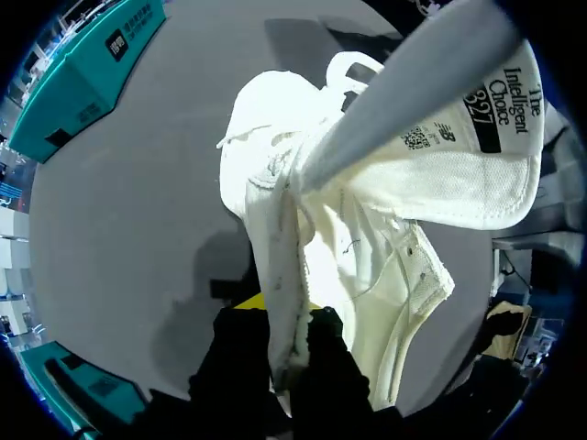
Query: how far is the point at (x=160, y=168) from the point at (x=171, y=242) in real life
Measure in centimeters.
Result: 8.1 centimeters
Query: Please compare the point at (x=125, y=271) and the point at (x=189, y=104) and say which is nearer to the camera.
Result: the point at (x=125, y=271)
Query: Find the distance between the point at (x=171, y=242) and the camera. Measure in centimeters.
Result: 16.3 centimeters
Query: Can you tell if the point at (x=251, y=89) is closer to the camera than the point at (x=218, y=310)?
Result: no
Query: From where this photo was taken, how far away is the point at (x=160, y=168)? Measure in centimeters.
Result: 17.1 centimeters
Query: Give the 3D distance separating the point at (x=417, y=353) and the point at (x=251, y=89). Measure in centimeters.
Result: 39.7 centimeters
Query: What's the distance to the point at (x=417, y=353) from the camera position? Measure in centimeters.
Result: 16.6 centimeters
